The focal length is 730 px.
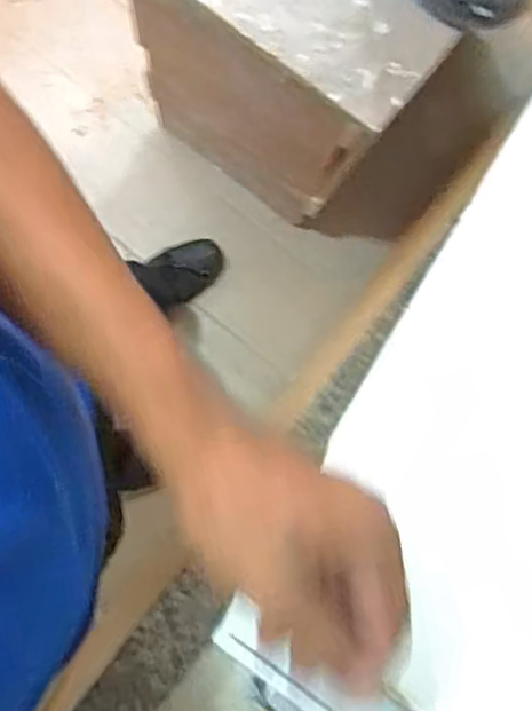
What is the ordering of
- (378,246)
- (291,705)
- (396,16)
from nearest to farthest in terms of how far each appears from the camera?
(291,705)
(396,16)
(378,246)

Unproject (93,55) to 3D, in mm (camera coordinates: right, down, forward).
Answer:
(-376, -656, 1478)

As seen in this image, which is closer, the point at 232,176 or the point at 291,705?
the point at 291,705

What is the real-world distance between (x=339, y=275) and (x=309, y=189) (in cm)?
20.6

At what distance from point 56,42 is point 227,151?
50.4 centimetres

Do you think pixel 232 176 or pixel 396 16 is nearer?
pixel 396 16

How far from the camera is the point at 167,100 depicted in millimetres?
1291

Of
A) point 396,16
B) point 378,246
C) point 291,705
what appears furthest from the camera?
point 378,246

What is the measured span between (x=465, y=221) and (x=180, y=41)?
0.693 m

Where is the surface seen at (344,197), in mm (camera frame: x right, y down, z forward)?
(178, -370, 1639)

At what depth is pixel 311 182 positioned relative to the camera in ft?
3.861

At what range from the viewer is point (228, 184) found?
1.382m

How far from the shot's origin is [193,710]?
0.503 m

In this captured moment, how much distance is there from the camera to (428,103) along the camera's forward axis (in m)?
1.522

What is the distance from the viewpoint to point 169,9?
0.931 metres

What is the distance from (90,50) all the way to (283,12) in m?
0.768

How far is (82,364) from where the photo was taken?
0.325 m

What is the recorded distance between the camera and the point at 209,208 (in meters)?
1.390

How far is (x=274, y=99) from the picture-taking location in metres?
0.979

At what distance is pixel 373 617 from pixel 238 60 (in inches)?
31.46

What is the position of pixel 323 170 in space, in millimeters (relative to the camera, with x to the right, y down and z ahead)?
(88, -294, 1107)

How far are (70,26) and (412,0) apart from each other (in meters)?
0.892

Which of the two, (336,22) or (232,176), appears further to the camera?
(232,176)
